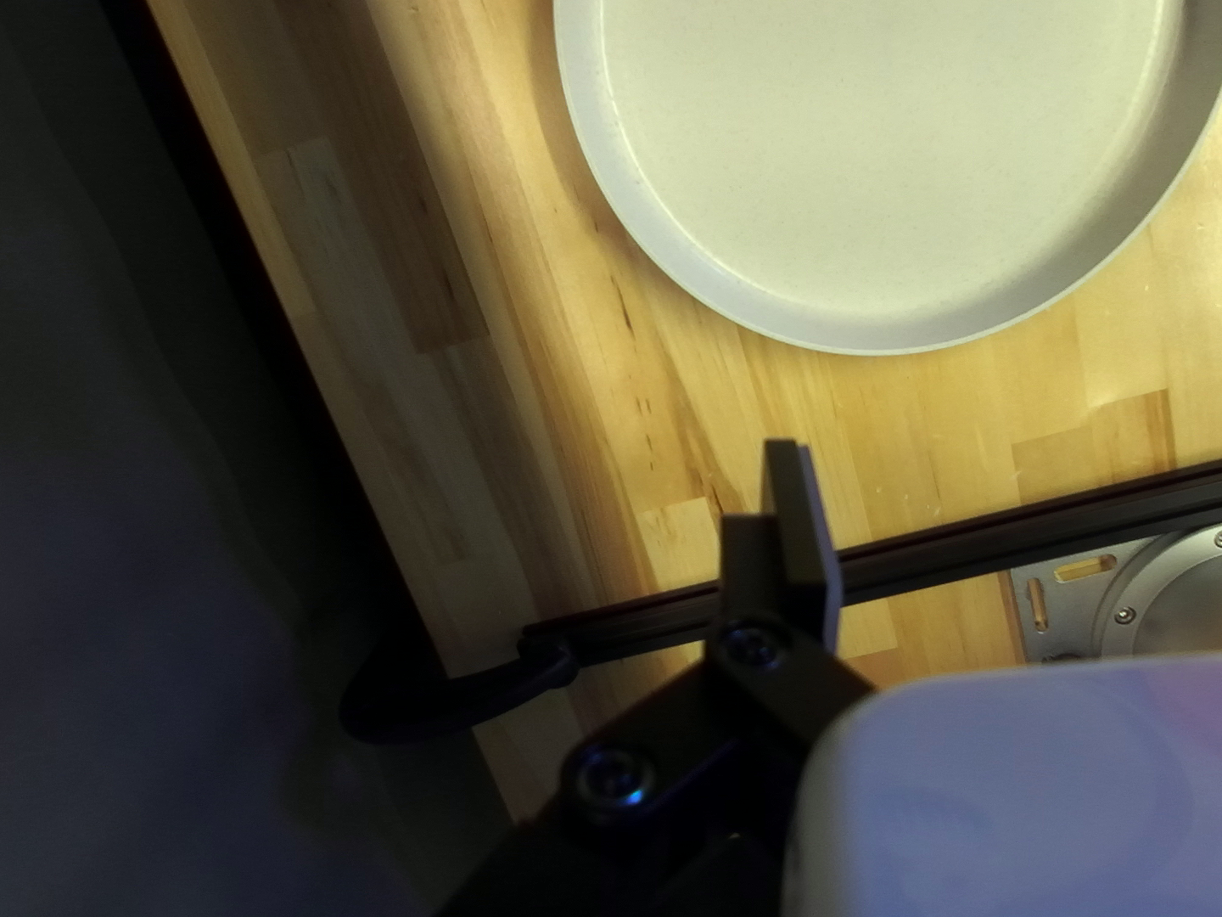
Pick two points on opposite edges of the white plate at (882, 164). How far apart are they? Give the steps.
True size ≈ 22.5 cm
Edges: (596, 177), (1176, 177)
Size in pixels = 1176 - 596 = 580 px
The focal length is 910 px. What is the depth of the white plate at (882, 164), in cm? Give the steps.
Depth = focal length · true size / size in pixels = 910 · 22.5 / 580 = 35.3 cm
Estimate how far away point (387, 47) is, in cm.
35.6
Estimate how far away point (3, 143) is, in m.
0.391
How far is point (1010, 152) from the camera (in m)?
0.360
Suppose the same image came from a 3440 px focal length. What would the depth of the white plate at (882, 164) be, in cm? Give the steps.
Depth = focal length · true size / size in pixels = 3440 · 22.5 / 580 = 133.4 cm
